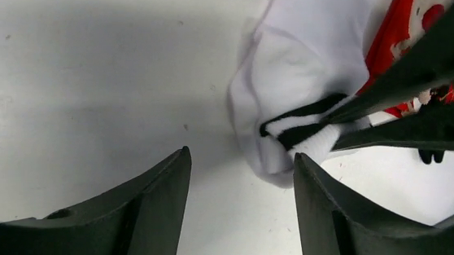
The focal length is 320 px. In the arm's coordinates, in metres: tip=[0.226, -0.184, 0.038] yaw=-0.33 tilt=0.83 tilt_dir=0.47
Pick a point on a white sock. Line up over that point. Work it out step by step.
White sock: at (305, 57)
Spot straight below the gripper: (208, 138)
Error right in the picture ≈ 0.064 m
Error up in the picture ≈ 0.040 m
Picture right, in the arm's axes = (cos(yaw), sin(yaw)) = (cos(-0.33), sin(-0.33)) = (0.946, -0.324)
Picture up, in the arm's axes = (-sin(yaw), cos(yaw)) = (0.324, 0.946)
Move = error right × picture right + error up × picture up = 0.064 × (0.946, -0.324) + 0.040 × (0.324, 0.946) = (0.074, 0.017) m
New position = tip + move = (0.226, -0.184) + (0.074, 0.017) = (0.300, -0.167) m
Distance to move = √(0.074² + 0.017²) = 0.076 m
Already lined up (within 0.02 m)? 0.076 ≥ 0.02, so no
